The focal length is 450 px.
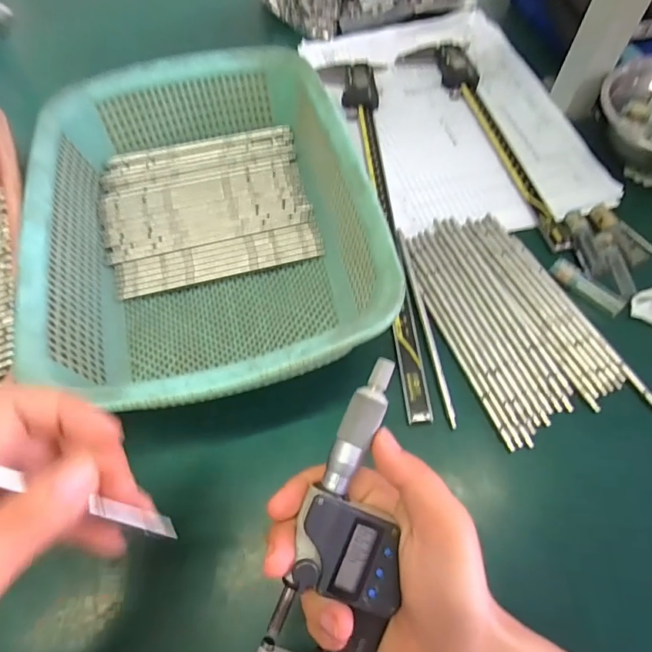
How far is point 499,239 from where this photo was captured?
36.5 centimetres

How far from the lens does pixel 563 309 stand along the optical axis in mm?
335

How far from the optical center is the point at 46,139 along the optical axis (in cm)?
33.8

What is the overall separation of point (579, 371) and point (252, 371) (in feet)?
0.74

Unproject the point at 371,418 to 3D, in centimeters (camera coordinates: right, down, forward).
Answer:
(2.3, 4.5, 22.4)

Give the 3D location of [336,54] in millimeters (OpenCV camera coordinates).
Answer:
(11, -287, 480)

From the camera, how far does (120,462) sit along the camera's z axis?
0.619ft

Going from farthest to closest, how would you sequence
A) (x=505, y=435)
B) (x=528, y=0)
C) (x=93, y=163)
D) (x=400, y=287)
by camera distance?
(x=528, y=0)
(x=93, y=163)
(x=505, y=435)
(x=400, y=287)

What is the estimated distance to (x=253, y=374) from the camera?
0.769 ft

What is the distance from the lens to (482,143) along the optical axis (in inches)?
16.25

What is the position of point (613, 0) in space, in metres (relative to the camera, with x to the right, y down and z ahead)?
(0.215, -0.244, 0.341)

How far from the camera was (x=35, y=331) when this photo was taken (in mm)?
262

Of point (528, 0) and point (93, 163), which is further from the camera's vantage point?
point (528, 0)

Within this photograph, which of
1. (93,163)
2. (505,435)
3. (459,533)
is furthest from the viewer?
(93,163)

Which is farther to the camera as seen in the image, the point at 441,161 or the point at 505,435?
the point at 441,161

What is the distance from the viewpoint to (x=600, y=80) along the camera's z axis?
38.7 centimetres

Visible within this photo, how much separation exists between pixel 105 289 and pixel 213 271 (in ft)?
0.27

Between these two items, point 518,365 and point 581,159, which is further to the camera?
point 581,159

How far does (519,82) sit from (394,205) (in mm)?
199

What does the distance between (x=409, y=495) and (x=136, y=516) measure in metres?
0.12

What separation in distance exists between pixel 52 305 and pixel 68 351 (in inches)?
1.22

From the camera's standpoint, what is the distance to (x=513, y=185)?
1.281 feet

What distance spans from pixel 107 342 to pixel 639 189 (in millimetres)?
450
